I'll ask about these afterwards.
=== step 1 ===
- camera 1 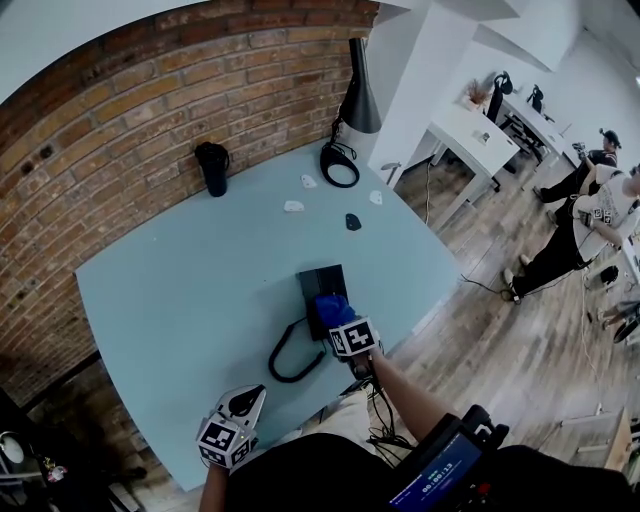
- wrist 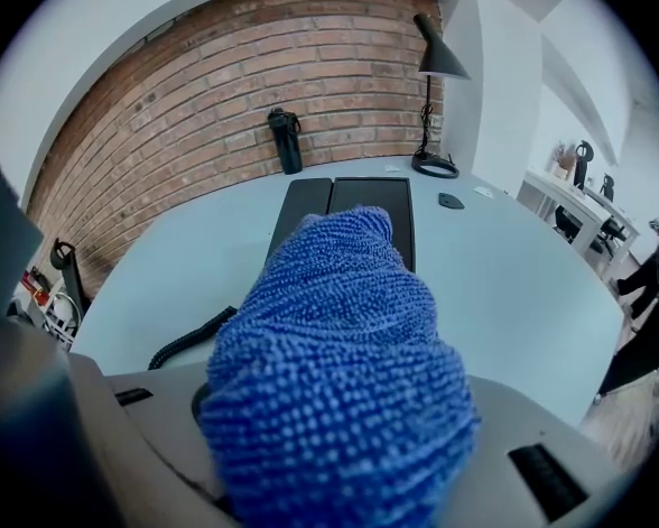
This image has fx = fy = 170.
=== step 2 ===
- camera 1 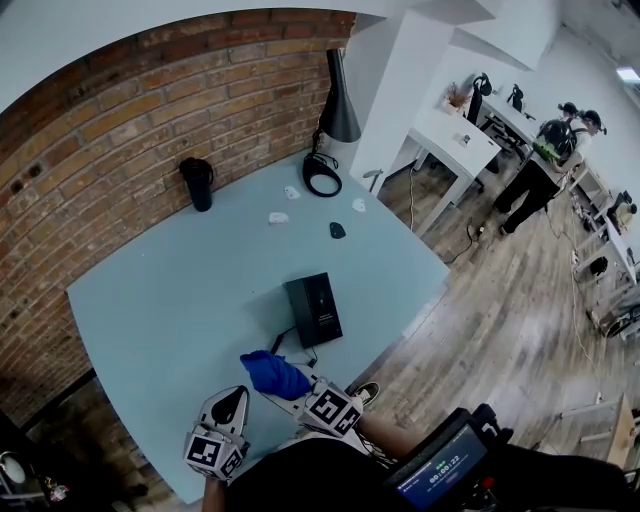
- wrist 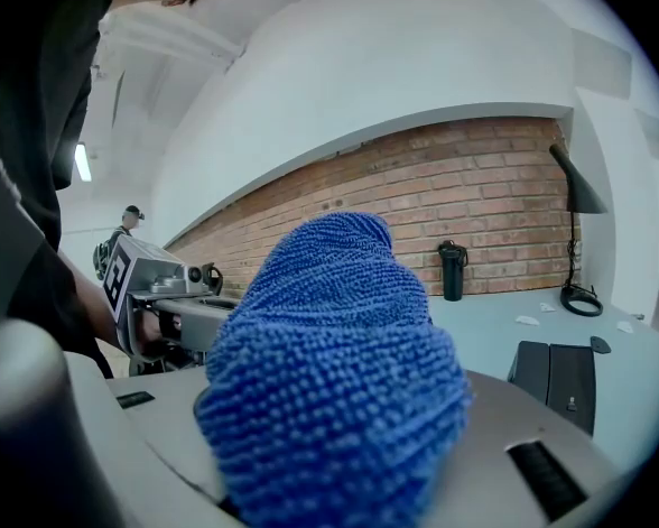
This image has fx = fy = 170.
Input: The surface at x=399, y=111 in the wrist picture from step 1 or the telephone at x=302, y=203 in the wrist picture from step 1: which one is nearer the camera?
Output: the telephone at x=302, y=203 in the wrist picture from step 1
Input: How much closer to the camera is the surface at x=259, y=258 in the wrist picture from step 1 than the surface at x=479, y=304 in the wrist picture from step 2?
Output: 0.220 m
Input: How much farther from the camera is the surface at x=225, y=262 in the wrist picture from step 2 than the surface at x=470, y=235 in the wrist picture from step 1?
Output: 1.062 m
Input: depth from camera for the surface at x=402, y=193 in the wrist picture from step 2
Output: 0.621 m
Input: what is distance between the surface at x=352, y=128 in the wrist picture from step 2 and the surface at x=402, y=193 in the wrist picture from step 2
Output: 0.318 m
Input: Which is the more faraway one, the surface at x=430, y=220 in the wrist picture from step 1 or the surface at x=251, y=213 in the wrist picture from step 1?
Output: the surface at x=251, y=213 in the wrist picture from step 1
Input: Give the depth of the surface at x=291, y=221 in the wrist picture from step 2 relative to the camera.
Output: 0.898 m
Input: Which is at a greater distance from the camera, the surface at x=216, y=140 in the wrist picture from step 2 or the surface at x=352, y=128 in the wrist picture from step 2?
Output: the surface at x=216, y=140 in the wrist picture from step 2
